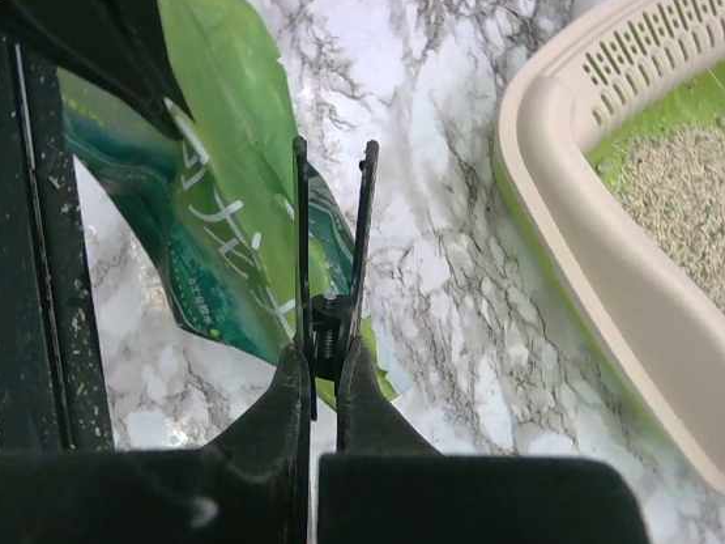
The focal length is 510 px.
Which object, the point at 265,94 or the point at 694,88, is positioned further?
the point at 694,88

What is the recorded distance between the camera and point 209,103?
0.712 ft

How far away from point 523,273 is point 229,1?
0.298m

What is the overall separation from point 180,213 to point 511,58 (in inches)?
12.91

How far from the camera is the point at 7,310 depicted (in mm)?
370

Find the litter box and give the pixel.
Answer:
(612, 314)

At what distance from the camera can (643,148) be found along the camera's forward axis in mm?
442

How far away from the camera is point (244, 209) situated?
21.1 cm

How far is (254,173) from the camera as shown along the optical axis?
0.712 ft

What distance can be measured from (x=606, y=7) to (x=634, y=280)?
0.638 ft

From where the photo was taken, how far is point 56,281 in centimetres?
39.1

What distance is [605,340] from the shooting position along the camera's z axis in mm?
340

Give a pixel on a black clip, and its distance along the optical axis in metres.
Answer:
(328, 317), 0.138 metres

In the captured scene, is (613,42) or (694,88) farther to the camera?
(694,88)

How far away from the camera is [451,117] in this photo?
1.411ft

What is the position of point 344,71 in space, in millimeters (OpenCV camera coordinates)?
(-15, -163, 422)

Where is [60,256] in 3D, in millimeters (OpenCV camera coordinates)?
(-235, -12, 393)

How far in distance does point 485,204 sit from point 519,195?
82 millimetres

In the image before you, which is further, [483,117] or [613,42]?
[483,117]
